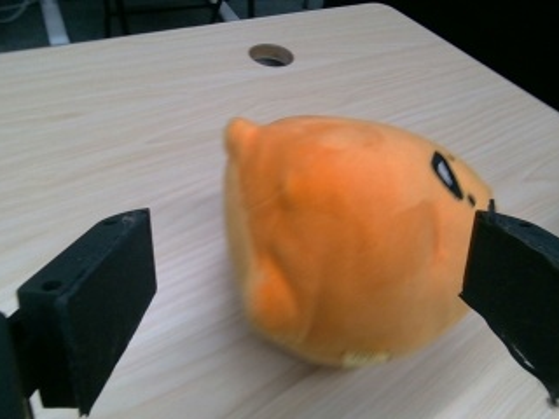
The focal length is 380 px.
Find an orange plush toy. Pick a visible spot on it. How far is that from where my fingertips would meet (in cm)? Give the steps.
Where the fingertips would meet: pixel (312, 231), depth: about 11.2 cm
Orange plush toy: pixel (353, 198), depth: about 14.6 cm
Ahead = object depth - fingertip depth = 14.6 - 11.2 = 3.4 cm
Right of the fingertips: about 1.9 cm
Down from the fingertips: about -1.1 cm
Total distance = sqrt(ahead^2 + right^2 + down^2) = sqrt(3.4^2 + 1.9^2 + (-1.1)^2) = 4.0 cm
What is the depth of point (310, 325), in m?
0.148
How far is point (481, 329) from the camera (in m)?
0.233
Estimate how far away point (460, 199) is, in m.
0.163
